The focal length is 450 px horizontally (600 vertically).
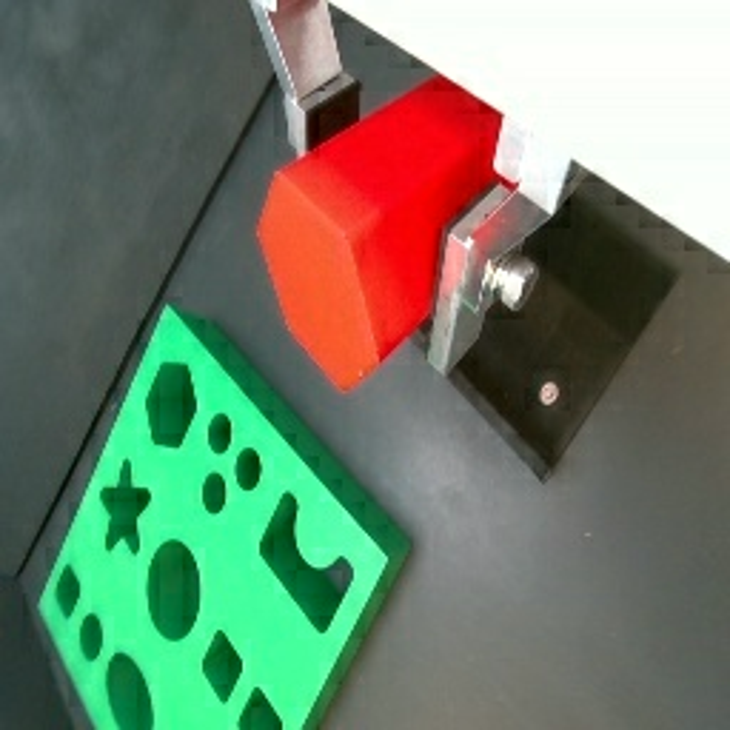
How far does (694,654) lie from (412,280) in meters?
0.243

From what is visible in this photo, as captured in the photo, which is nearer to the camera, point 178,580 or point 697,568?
point 697,568

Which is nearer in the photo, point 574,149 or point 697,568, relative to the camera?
point 574,149

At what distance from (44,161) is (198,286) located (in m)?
0.141

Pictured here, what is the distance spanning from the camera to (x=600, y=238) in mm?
248

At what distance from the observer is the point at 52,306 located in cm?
39.9

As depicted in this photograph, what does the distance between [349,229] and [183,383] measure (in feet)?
1.015

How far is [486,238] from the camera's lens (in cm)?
10.7

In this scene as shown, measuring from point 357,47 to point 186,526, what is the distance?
0.314 metres

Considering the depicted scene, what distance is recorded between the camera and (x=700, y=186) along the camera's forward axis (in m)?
0.062

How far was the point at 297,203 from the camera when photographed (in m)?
0.113

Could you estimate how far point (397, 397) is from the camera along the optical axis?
321 mm

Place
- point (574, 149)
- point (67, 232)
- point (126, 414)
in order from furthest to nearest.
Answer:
point (67, 232) > point (126, 414) > point (574, 149)

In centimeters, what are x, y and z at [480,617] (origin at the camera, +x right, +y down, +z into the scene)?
(7.9, 11.9, 28.3)

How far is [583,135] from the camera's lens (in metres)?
0.070

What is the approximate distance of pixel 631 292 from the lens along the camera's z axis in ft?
0.812

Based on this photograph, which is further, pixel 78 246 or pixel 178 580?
pixel 78 246

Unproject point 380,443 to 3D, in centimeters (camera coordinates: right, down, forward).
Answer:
(1.8, 4.1, 32.2)

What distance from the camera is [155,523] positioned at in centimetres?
33.5

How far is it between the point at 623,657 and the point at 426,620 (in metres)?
0.114

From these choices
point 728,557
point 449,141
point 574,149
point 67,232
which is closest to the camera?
point 574,149

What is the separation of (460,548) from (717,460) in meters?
0.148

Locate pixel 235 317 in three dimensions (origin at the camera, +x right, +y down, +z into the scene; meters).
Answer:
(-0.105, -0.033, 0.388)
